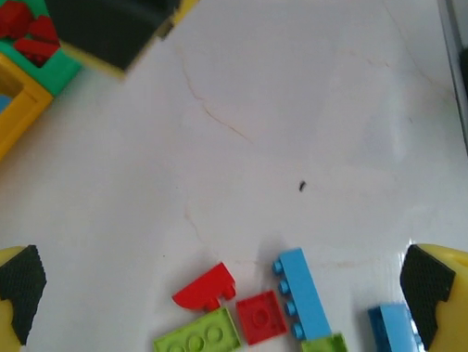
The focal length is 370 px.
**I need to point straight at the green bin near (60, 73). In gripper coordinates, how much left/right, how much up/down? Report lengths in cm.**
Left 17.5 centimetres, down 4.9 centimetres

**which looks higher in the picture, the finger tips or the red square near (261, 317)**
The finger tips

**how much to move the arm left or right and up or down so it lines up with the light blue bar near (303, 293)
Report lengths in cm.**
Right 6.6 centimetres, down 16.0 centimetres

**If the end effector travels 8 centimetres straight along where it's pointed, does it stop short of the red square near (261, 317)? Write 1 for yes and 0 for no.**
1

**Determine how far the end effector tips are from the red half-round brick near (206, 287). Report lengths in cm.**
20.9 centimetres

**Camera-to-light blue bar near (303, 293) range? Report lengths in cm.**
27.5 centimetres

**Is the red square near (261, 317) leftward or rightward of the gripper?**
Right

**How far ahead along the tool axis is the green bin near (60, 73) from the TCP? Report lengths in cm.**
32.2 centimetres

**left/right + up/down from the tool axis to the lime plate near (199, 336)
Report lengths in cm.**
Left 1.3 centimetres, down 19.7 centimetres

